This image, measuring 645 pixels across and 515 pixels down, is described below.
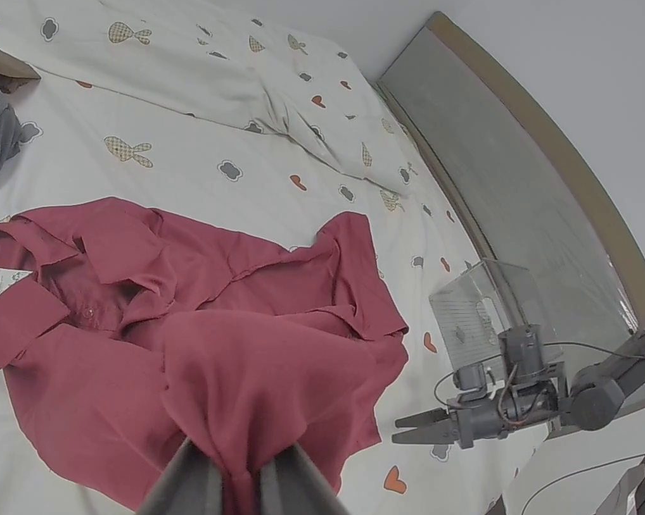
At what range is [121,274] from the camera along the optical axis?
282 millimetres

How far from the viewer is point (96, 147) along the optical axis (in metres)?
0.384

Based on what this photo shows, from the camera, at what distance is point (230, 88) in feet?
1.889

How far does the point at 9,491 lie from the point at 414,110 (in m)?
1.518

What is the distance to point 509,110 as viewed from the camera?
3.290 ft

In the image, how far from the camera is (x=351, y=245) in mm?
587

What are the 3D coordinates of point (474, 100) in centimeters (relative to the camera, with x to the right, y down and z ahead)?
(55.9, -53.9, 108.3)

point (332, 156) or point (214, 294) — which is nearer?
point (214, 294)

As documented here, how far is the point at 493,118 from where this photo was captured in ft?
3.407

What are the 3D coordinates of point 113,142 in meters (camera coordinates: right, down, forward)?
(-0.307, -0.177, 0.410)

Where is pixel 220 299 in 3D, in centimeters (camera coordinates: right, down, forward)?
(-11.9, 5.1, 37.5)

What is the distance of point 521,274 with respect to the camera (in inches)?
30.82

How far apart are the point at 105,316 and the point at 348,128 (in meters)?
0.650

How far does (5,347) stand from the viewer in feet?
0.604

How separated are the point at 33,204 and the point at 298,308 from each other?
376 millimetres

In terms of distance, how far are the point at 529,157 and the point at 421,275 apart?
593 millimetres

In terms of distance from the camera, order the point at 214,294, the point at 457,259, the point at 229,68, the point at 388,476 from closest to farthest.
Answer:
the point at 214,294 → the point at 388,476 → the point at 229,68 → the point at 457,259

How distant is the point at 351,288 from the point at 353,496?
29.6cm

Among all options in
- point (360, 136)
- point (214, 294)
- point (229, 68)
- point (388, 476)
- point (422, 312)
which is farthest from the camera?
point (360, 136)

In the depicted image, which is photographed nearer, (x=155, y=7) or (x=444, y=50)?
(x=155, y=7)

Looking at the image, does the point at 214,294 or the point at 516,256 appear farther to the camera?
the point at 516,256

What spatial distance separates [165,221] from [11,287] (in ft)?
0.630

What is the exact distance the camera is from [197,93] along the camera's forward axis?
548 mm
